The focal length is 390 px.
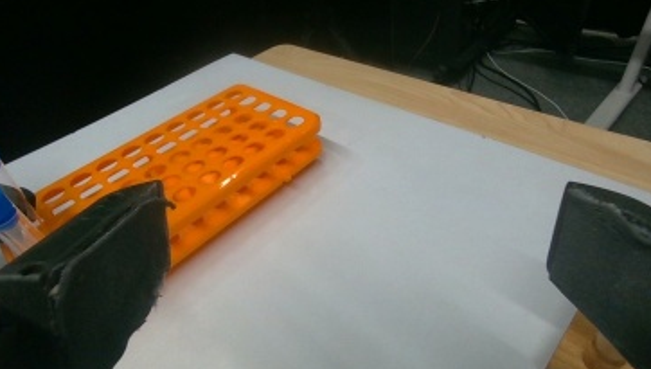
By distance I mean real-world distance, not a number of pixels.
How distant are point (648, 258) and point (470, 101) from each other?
0.416m

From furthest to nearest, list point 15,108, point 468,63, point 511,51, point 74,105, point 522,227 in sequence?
1. point 511,51
2. point 468,63
3. point 74,105
4. point 15,108
5. point 522,227

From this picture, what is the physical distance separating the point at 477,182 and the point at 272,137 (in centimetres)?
17.4

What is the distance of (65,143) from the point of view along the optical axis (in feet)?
1.482

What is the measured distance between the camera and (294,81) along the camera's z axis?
498 mm

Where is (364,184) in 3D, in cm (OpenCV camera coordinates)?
(3.3, 0.0, 33.8)

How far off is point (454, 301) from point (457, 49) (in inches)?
60.50

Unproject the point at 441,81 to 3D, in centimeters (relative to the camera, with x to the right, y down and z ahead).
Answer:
(48.8, -43.2, 164.2)

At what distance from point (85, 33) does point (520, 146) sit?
103.3 cm

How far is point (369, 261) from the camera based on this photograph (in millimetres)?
277

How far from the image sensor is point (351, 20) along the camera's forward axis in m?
1.494

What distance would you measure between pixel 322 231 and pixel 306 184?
5.8 centimetres

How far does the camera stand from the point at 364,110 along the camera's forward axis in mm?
426

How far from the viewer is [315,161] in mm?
370

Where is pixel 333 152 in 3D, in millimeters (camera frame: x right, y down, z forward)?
(8, -31, 376)

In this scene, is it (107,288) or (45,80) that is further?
(45,80)

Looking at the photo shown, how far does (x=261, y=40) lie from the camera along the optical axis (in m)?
1.461

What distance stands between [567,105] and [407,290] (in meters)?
1.517

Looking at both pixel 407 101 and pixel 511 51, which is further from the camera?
pixel 511 51

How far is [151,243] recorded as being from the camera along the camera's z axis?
0.076 m

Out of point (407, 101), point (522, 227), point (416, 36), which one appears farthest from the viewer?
point (416, 36)

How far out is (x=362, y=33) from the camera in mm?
1513

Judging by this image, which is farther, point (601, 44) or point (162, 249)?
point (601, 44)
